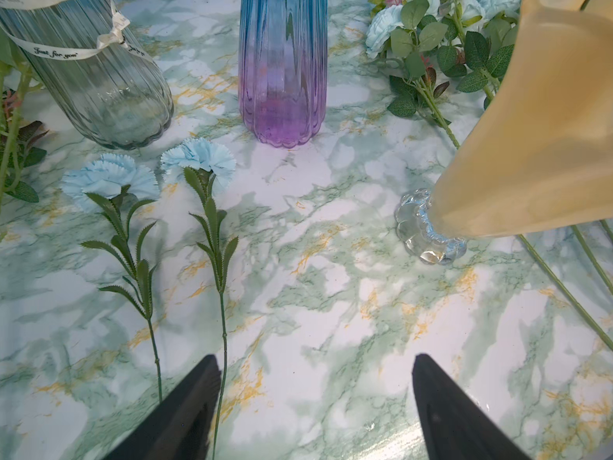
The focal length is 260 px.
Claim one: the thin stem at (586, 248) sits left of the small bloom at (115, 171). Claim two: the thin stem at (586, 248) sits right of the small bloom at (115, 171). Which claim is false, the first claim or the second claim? The first claim
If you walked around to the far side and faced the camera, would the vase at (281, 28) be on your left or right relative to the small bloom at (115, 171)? Left
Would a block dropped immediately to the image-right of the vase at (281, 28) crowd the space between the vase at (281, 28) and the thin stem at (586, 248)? Yes
